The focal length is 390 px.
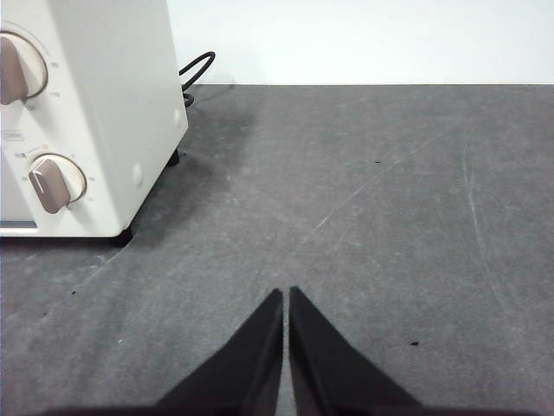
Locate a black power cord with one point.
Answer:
(194,78)

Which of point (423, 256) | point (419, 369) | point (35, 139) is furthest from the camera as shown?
point (423, 256)

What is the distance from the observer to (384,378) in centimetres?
7.4

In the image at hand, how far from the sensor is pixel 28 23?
0.210 m

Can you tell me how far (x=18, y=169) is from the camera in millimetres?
263

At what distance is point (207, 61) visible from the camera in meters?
0.626

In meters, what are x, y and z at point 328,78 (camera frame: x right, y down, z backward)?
(0.077, -0.222, -0.676)

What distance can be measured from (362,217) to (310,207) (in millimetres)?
49

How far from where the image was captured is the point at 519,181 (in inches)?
15.81

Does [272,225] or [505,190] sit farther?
[505,190]

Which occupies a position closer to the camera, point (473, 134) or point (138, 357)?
point (138, 357)

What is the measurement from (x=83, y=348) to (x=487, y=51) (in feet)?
2.264

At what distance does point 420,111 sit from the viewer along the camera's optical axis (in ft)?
1.869

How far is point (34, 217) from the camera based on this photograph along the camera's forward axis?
287 mm

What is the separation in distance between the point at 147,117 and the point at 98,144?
0.085 metres

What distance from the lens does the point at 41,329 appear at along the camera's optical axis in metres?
0.257

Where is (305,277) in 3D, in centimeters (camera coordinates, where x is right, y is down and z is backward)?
(1.6, 5.3, -29.3)

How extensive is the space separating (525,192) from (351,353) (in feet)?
1.238
